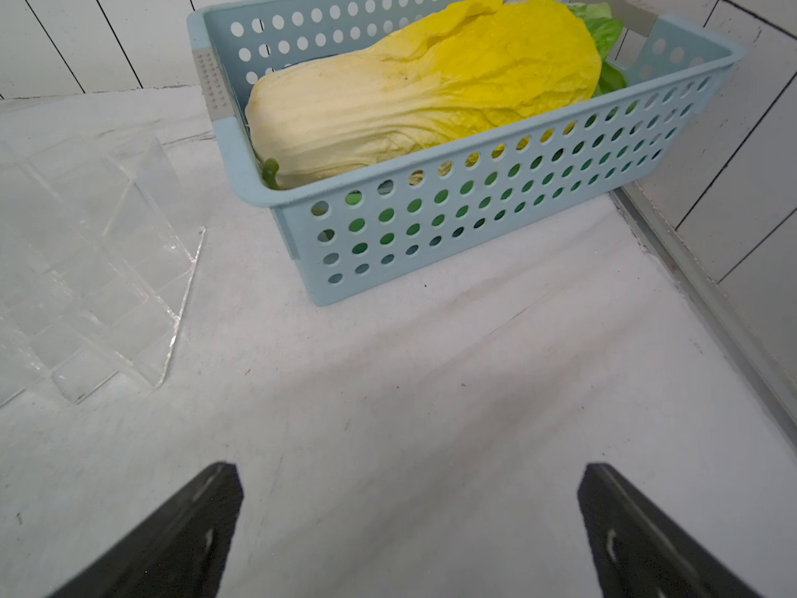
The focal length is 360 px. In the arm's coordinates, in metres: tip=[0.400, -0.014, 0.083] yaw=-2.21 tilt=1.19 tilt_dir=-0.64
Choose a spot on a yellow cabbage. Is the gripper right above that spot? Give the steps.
Yellow cabbage: pixel (428, 85)
Going straight down, the gripper lands at: (409, 529)
Gap right in the picture ≈ 0.009 m
Gap up in the picture ≈ 0.187 m
Picture right, in the arm's axes = (cos(yaw), sin(yaw)) = (cos(-2.21), sin(-2.21)) = (-0.597, -0.803)
Picture up, in the arm's axes = (-sin(yaw), cos(yaw)) = (0.803, -0.597)
Move = gap right × picture right + gap up × picture up = 0.009 × (-0.597, -0.803) + 0.187 × (0.803, -0.597) = (0.145, -0.119) m
Target = tip + move = (0.400, -0.014) + (0.145, -0.119) = (0.545, -0.133) m
Distance to move = √(0.145² + (-0.119)²) = 0.188 m
Lined up (within 0.02 m)? 0.188 ≥ 0.02, so no
